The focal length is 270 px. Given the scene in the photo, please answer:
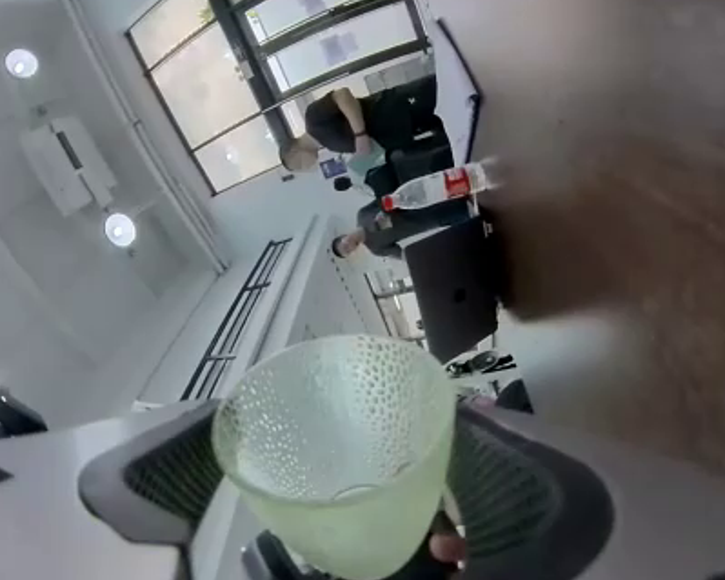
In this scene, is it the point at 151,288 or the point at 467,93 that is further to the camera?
the point at 151,288

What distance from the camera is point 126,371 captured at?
3105 millimetres

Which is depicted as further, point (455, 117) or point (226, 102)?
point (226, 102)

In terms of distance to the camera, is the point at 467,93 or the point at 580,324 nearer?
the point at 580,324

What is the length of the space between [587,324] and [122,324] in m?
5.073

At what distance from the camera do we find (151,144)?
3217mm

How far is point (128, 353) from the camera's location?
3.300 m

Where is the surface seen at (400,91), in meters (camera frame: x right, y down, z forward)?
(0.214, -1.010, 1.200)

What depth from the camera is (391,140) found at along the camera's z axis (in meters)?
1.385

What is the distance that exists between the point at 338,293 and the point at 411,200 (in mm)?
3936

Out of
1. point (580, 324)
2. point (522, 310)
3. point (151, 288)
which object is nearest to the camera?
point (580, 324)

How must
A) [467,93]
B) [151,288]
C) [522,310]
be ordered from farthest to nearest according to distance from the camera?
[151,288]
[522,310]
[467,93]

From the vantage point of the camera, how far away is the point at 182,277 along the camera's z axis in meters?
4.581

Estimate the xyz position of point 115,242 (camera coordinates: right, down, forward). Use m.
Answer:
(-3.404, -0.598, 2.891)

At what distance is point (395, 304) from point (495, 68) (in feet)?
16.026

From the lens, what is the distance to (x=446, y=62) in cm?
42.8

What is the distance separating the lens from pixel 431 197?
1.816 feet

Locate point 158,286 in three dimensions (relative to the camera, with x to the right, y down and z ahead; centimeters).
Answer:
(-359.8, -0.9, 411.4)

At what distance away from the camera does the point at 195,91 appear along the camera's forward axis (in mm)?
3116

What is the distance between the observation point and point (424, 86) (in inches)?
45.68

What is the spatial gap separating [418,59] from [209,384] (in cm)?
462.5

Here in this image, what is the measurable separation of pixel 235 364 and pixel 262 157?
321.8 cm

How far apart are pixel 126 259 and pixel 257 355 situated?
10.714 ft
